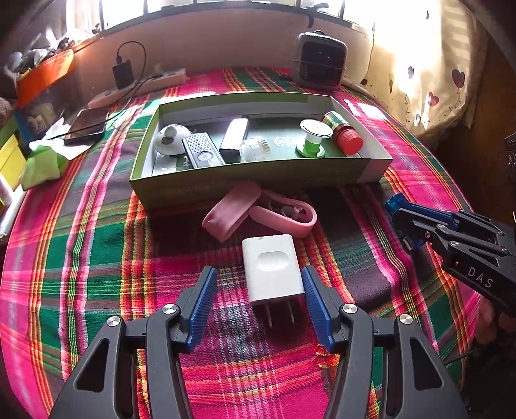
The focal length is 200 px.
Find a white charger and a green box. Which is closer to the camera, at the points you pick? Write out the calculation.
White charger: pixel (271, 267), depth ≈ 11.2 cm
Green box: pixel (287, 172), depth ≈ 15.2 cm
Comparison: 11.2 < 15.2
Closer: white charger
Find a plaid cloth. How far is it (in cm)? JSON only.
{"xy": [113, 261], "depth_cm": 12.4}
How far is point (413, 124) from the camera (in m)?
0.396
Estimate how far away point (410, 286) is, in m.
0.125
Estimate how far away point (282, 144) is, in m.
0.211
